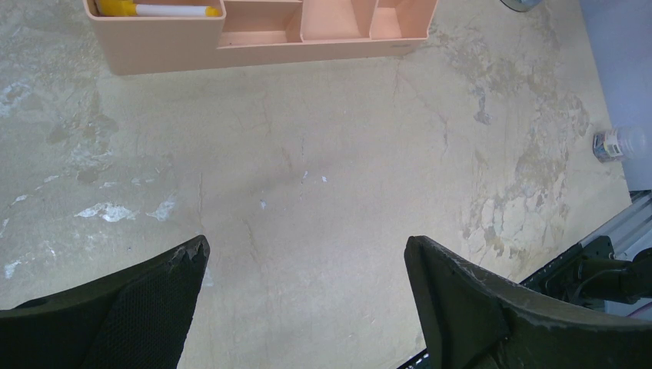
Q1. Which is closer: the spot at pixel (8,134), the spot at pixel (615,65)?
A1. the spot at pixel (8,134)

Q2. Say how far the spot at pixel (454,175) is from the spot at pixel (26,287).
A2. roughly 443 mm

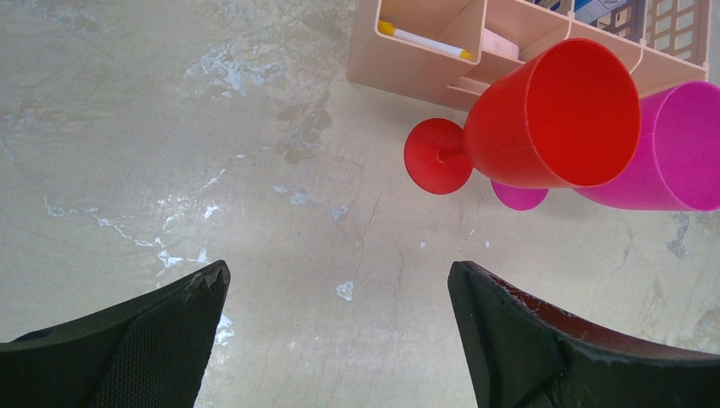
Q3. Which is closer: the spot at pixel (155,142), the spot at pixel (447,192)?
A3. the spot at pixel (155,142)

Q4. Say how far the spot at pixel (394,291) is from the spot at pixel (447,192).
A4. roughly 107 mm

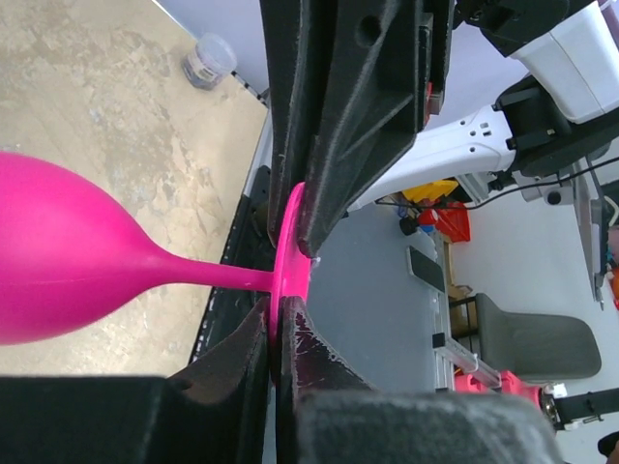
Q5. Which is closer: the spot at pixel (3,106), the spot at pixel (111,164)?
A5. the spot at pixel (3,106)

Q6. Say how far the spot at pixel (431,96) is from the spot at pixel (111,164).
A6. roughly 379 mm

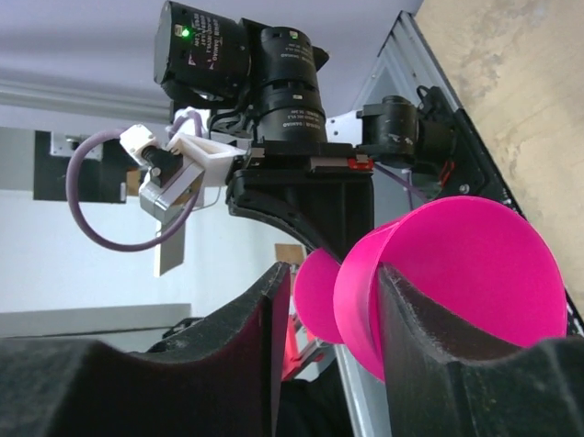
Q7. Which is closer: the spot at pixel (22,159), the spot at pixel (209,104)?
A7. the spot at pixel (209,104)

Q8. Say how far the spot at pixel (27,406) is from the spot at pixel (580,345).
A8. roughly 44 mm

